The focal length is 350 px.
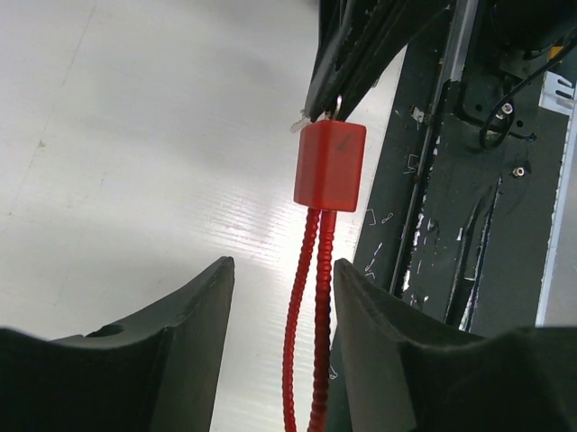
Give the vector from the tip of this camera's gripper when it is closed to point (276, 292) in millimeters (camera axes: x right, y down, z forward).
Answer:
(-7, 35, 108)

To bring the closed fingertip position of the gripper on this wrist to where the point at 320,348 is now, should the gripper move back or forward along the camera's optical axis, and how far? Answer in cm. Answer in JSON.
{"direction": "back", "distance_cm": 2.4}

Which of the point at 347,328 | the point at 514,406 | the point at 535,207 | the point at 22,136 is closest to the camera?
the point at 514,406

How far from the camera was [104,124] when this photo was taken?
0.813 feet

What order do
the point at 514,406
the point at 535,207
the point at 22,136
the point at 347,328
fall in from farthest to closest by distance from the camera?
the point at 535,207, the point at 22,136, the point at 347,328, the point at 514,406

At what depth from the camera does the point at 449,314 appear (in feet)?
0.91

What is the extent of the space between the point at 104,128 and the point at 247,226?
0.12 m

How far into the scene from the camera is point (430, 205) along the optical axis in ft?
0.93

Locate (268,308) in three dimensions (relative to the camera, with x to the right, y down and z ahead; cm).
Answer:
(-1.6, 6.4, 25.5)

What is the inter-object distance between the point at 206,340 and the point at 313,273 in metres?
0.17

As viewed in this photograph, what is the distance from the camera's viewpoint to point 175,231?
0.818 feet

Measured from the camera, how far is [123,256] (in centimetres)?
24.2

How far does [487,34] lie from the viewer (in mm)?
298

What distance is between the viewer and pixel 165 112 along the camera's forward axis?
25.6 centimetres

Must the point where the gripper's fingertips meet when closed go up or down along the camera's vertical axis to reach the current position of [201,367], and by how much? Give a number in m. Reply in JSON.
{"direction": "down", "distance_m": 0.021}

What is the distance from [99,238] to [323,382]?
189 millimetres

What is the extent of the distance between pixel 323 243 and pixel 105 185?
18.7cm

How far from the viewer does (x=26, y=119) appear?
0.24 meters

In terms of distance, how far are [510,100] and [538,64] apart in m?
0.05

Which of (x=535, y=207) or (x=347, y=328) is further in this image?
(x=535, y=207)

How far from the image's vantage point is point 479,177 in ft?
0.96

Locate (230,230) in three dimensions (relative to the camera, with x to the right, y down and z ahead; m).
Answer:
(-0.044, 0.008, 0.256)

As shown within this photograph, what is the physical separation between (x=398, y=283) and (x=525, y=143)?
167 millimetres

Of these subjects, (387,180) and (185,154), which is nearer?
(185,154)

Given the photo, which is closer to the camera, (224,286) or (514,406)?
(514,406)

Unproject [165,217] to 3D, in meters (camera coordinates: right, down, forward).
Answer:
(-0.089, -0.002, 0.249)

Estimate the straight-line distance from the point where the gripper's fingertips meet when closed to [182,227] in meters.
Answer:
0.13
